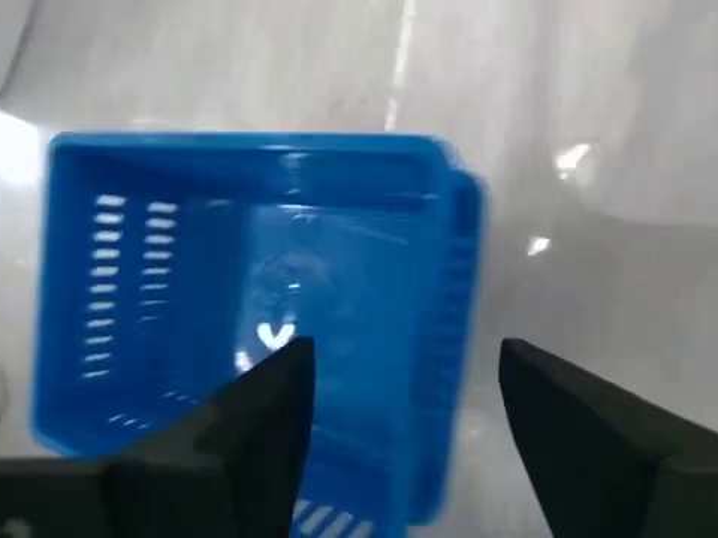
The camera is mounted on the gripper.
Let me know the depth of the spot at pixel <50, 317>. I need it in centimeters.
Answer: 18.7 centimeters.
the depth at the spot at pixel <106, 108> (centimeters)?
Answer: 25.5 centimeters.
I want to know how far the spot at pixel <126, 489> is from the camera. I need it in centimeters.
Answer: 3.8 centimeters.
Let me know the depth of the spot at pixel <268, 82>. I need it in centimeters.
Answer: 23.5 centimeters.
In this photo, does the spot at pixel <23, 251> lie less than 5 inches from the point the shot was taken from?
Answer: No.
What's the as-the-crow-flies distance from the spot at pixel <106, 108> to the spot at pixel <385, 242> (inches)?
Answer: 6.5 inches.
